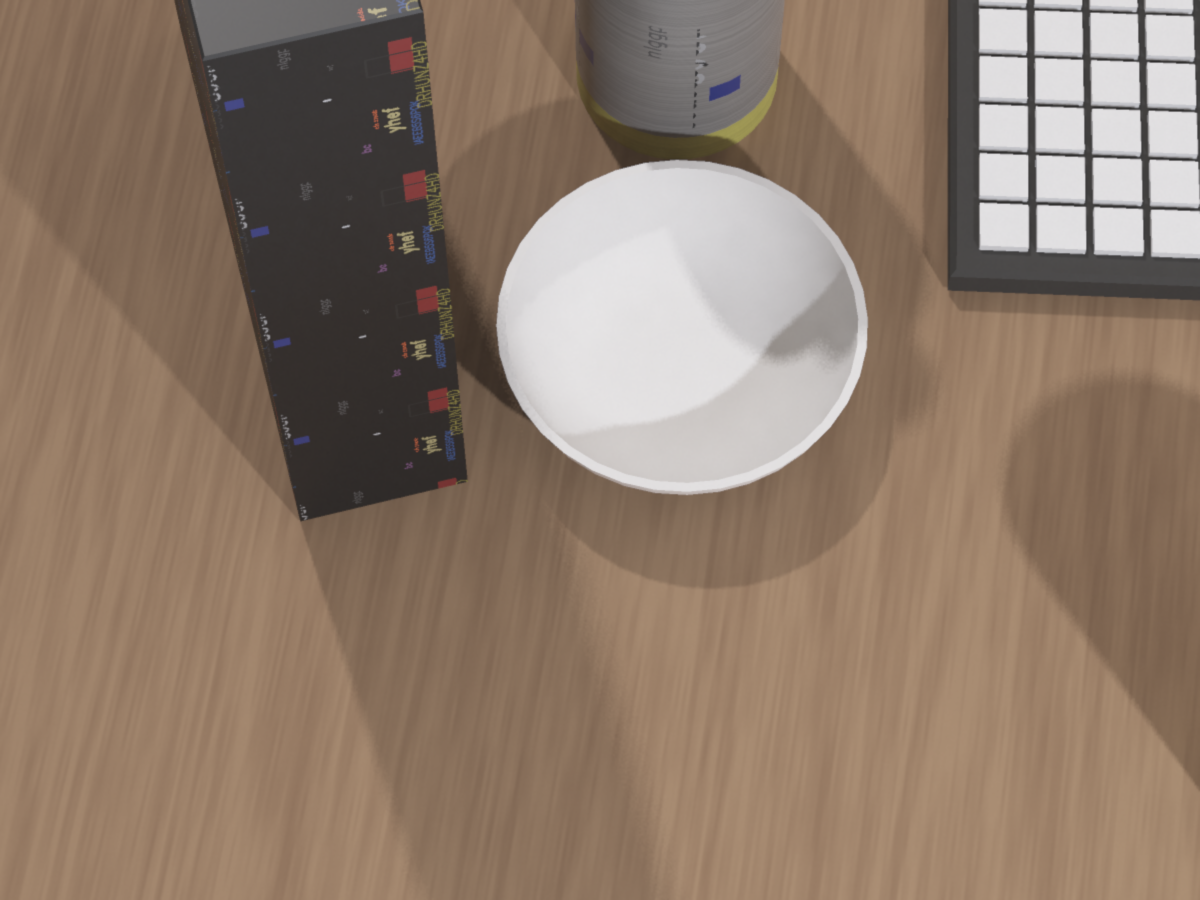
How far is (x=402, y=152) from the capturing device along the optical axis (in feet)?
2.903

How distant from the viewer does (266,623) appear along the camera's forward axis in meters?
1.066

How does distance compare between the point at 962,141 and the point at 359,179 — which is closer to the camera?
the point at 359,179

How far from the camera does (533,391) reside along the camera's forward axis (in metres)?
1.079

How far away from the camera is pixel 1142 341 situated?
110.7 centimetres

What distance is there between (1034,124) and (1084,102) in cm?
1.9

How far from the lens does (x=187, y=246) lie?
112.3 cm

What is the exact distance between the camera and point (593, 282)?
1.108 meters

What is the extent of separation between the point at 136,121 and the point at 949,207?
0.280m

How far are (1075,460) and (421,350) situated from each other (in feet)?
0.763

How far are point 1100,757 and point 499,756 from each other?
18.9 cm

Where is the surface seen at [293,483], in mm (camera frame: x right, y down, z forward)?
(-97, 11, 1052)

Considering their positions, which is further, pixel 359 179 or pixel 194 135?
pixel 194 135

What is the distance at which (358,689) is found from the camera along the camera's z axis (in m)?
1.056

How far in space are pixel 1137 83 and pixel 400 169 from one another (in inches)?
13.29

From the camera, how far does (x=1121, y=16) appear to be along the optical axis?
1140 mm

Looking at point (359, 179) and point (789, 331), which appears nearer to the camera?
point (359, 179)

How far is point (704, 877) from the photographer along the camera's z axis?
3.380 feet

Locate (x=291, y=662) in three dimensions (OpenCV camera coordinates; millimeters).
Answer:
(-98, 68, 1060)

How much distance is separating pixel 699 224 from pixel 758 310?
0.115 feet

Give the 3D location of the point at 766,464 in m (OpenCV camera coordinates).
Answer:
(0.053, 0.005, 1.053)
